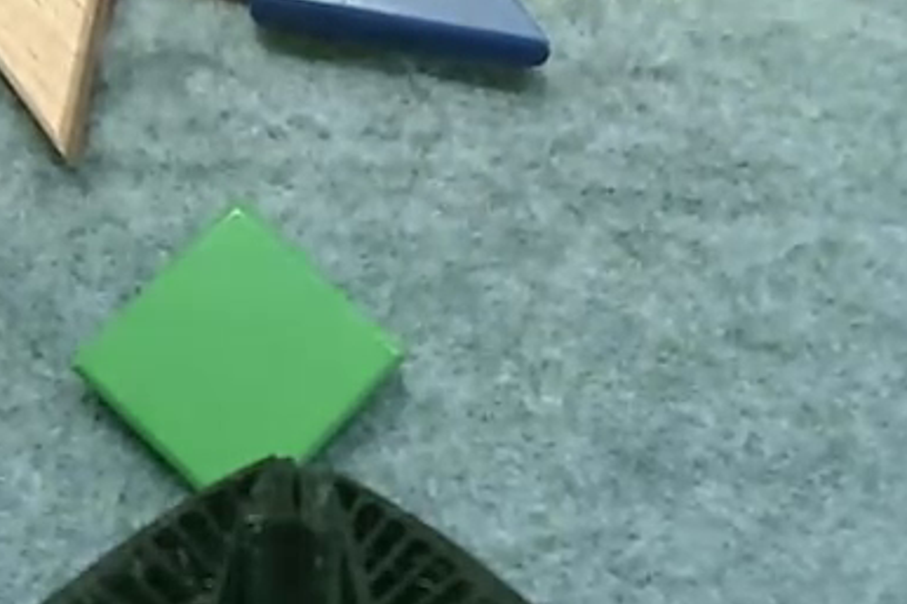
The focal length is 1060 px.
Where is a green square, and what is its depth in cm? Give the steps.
Location: (240, 360)
Opposite edges: (153, 447), (319, 274)
Size in pixels = √((319 − 153)² + (447 − 274)²) = 240 px
Real size ≈ 3.5 cm
Distance from the camera = focal length × real size ÷ size in pixels = 1060 × 3.5 ÷ 240 = 15.5 cm
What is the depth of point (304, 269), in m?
0.159
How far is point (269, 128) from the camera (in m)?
0.173
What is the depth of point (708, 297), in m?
0.172
